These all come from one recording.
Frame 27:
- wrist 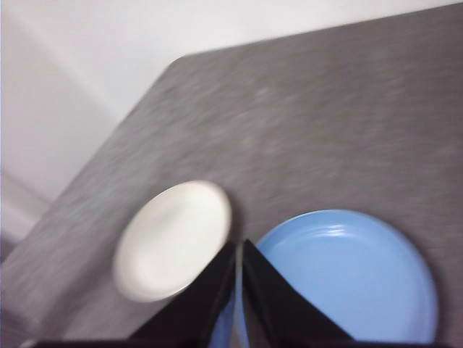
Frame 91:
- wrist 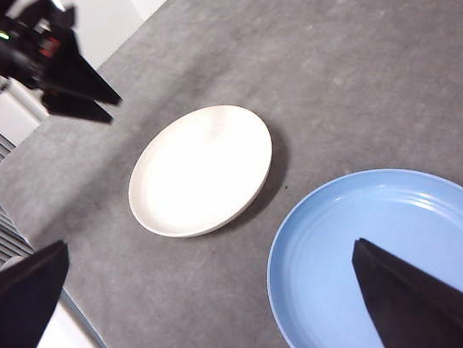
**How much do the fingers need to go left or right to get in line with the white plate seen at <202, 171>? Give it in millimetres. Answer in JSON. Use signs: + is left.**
{"left_mm": 10}

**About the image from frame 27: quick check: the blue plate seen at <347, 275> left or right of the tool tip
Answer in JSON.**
{"result": "right"}

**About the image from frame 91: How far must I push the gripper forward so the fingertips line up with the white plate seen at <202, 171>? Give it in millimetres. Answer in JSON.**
{"result_mm": 358}

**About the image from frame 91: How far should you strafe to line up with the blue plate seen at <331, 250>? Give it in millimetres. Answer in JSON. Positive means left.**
{"left_mm": -114}

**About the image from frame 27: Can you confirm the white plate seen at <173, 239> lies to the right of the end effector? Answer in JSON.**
{"result": false}

